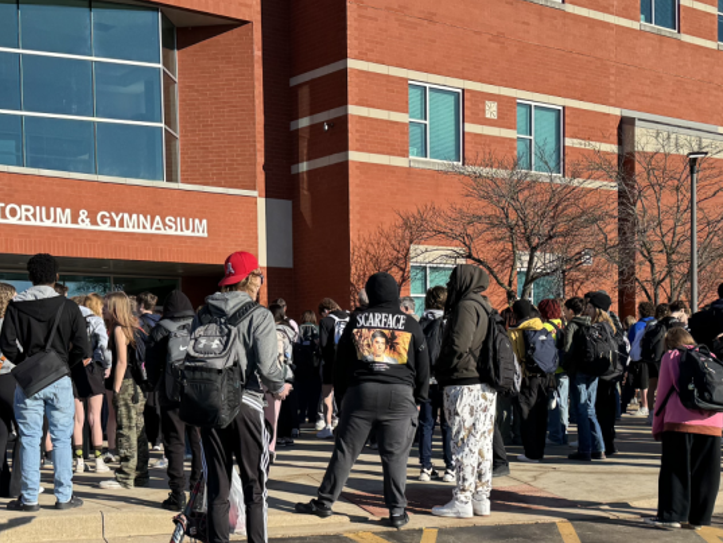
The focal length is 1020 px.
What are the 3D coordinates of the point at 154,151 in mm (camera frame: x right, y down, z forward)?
(-4597, -2657, 22390)

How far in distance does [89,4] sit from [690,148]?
15731mm

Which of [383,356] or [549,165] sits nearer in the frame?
[383,356]

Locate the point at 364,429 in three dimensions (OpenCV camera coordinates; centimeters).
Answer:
(2, 121, 795)

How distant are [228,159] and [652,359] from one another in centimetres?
1296

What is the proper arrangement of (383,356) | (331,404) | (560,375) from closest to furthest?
1. (383,356)
2. (560,375)
3. (331,404)

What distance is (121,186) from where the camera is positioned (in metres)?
21.0

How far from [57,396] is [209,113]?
1600cm

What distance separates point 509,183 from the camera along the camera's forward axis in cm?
2247

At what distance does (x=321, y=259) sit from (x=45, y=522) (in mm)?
15934

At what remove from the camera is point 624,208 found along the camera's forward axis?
25.3 m

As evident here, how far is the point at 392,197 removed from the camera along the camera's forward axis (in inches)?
912

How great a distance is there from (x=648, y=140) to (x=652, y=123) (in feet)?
2.15

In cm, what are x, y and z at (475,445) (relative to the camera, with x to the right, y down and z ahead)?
(92, 140, 843)

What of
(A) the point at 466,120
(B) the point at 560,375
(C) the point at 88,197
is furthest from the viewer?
(A) the point at 466,120

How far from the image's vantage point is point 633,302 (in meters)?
27.4

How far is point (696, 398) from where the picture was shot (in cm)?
773

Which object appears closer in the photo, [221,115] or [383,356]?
[383,356]

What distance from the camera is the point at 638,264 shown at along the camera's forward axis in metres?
26.6

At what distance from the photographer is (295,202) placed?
23953 millimetres

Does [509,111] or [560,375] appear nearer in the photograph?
[560,375]

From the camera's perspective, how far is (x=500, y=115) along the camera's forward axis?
24.9 meters

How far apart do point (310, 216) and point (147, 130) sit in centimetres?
417
